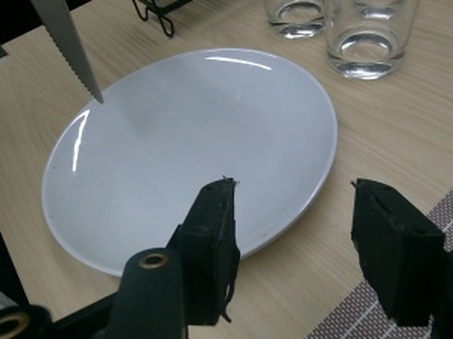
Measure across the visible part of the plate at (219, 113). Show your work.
True size ≈ 19.7 cm
Opposite edges: (43, 181), (336, 135)
Size in pixels = √((336 − 43)² + (181 − 135)²) = 297 px
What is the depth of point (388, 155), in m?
0.220
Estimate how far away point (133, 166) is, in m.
0.241
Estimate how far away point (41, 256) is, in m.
0.215
